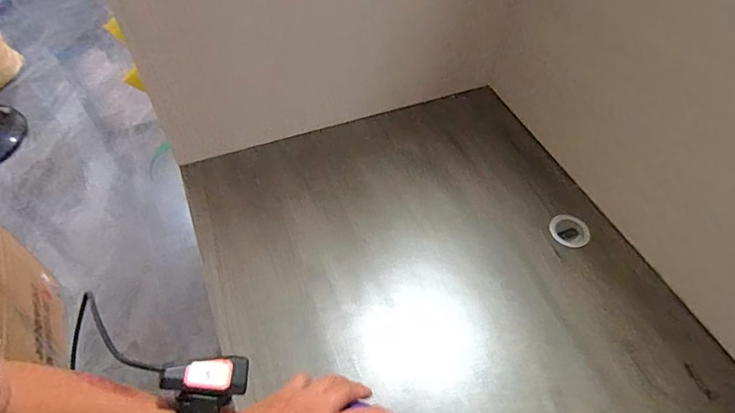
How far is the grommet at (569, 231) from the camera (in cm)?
69.1
